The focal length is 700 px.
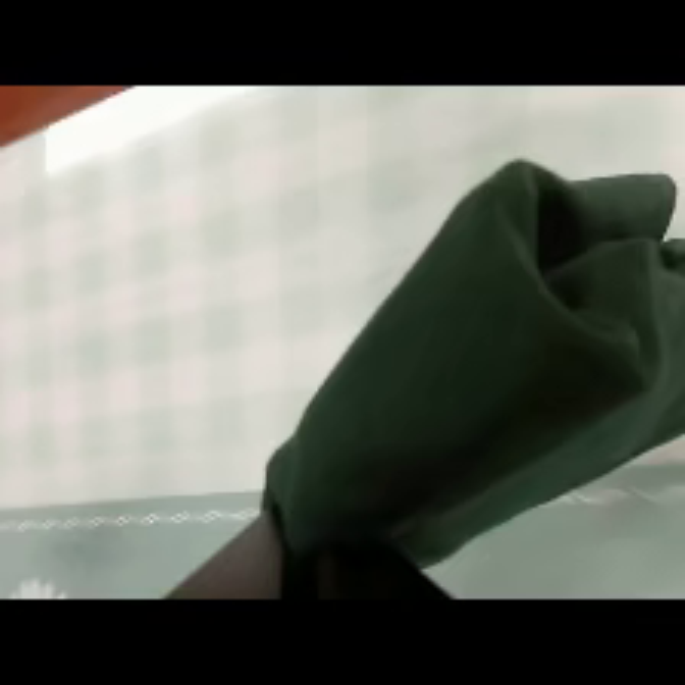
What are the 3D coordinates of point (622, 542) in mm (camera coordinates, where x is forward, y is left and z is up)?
(437, -202, -101)

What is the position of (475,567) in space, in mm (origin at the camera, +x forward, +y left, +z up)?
(482, -122, -129)

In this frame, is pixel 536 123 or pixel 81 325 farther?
pixel 81 325

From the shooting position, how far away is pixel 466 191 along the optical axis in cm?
49.1

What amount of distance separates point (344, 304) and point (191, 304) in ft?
0.492

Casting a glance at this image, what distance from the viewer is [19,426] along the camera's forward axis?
71.7 centimetres

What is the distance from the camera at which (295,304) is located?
1.840 ft

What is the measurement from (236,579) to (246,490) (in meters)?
0.447

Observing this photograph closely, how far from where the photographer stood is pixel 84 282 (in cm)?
68.2

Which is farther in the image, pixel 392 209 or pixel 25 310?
pixel 25 310

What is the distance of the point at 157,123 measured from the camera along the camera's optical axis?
25.04 inches

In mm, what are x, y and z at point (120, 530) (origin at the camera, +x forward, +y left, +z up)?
(649, 164, -139)

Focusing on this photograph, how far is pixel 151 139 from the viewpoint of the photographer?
640 millimetres

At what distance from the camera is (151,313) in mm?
638

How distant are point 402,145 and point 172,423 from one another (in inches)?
11.88

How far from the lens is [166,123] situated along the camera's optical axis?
0.631m

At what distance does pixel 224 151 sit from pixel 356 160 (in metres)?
0.127

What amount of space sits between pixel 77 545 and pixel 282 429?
0.259 metres

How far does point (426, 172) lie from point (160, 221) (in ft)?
0.827

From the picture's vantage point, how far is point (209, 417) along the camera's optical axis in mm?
602

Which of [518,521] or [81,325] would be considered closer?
[518,521]
